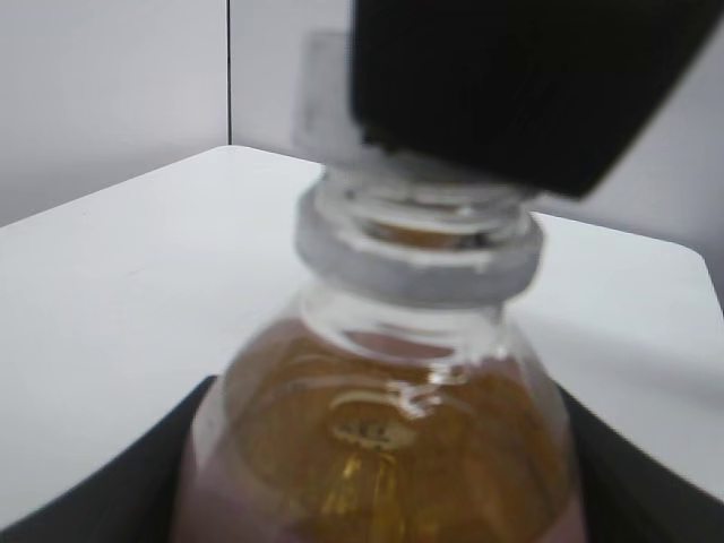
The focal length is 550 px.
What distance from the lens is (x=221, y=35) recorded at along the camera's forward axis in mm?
695

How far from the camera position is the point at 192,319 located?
1.211ft

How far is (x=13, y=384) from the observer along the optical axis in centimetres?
29.3

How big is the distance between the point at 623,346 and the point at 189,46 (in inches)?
22.13

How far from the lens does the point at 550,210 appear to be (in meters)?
0.645

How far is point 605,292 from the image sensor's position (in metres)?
0.464

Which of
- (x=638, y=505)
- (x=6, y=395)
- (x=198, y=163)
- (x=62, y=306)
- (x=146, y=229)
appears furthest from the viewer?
(x=198, y=163)

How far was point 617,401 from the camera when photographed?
0.339 meters

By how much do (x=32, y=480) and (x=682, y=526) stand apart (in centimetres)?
26.3

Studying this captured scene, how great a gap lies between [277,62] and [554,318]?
1.512 feet

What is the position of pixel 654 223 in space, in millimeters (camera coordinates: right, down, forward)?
(317, -32, 608)

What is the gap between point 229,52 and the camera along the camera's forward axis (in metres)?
0.713

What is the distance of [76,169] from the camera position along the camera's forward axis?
1.910 feet

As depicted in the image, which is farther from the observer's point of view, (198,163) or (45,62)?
(198,163)

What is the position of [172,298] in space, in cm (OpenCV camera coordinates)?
(-13.2, 3.2, 39.0)

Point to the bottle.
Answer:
[385, 442]

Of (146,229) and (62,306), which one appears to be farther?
(146,229)

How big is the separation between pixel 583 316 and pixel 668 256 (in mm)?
183
